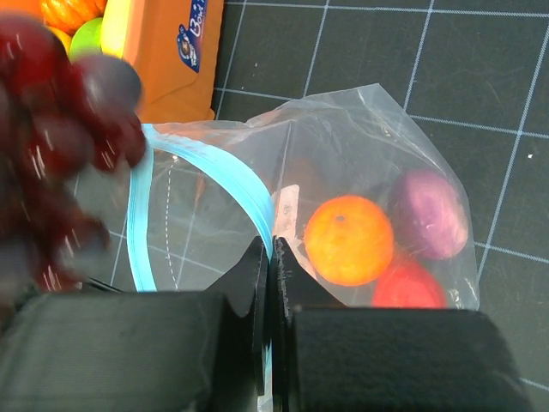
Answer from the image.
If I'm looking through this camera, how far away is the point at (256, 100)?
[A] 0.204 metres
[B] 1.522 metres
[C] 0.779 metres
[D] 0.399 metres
D

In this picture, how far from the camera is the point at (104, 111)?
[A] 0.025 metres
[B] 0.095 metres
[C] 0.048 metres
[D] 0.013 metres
B

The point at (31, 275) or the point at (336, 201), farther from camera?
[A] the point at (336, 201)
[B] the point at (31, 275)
A

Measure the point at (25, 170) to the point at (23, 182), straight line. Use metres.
0.003 metres.

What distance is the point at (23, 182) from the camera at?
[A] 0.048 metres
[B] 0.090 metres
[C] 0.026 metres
B

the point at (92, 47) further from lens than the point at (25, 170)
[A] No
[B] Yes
B

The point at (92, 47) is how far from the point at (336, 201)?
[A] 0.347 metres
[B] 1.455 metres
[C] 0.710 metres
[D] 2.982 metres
A

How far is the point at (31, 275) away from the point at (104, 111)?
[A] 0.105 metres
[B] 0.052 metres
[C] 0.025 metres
B

